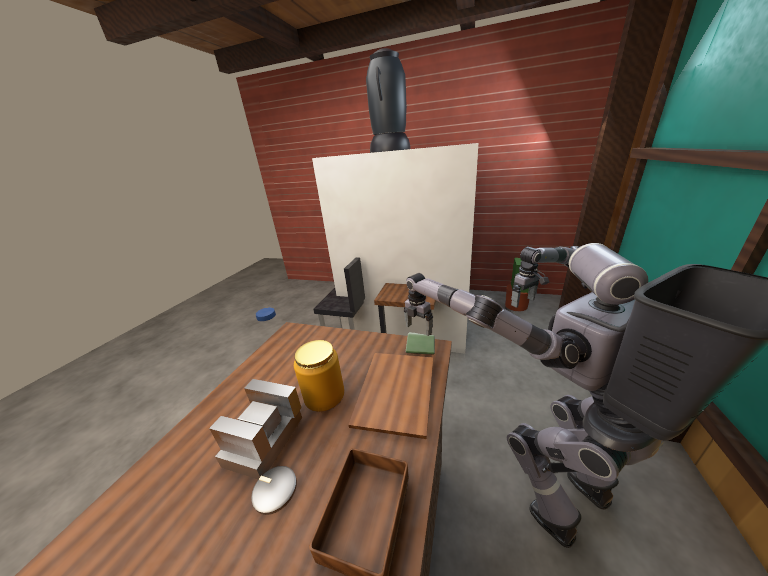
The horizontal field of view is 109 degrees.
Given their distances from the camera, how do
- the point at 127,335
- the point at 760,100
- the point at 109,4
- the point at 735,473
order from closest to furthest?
the point at 760,100 < the point at 735,473 < the point at 109,4 < the point at 127,335

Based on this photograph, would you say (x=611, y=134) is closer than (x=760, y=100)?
No

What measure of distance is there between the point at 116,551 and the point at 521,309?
3076 mm

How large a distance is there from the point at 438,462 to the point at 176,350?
2779mm

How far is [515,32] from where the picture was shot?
7.499 feet

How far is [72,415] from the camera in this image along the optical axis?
2120 mm

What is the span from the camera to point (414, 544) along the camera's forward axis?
593 millimetres

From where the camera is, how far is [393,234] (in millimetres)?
2087

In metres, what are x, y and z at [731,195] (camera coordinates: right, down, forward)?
(1.579, -0.420, 1.250)

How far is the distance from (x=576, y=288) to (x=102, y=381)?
14.533 ft

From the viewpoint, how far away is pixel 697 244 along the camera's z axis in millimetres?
1422

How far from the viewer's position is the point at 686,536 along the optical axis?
3.976 feet

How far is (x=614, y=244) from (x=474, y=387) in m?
1.579

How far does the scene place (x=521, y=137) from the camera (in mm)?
2589

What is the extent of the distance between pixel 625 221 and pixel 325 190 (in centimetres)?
227.7

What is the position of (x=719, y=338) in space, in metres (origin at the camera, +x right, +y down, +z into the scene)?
(0.739, 0.111, 0.606)

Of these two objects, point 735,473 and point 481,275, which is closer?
point 735,473

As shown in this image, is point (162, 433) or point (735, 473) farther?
point (162, 433)

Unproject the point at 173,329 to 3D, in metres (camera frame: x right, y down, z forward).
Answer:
(-2.406, 0.474, 3.145)

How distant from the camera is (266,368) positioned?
1.138 meters

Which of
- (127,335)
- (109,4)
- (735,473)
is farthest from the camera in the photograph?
(127,335)

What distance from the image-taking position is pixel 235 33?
241.1 centimetres

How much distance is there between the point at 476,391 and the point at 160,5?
330.1 centimetres
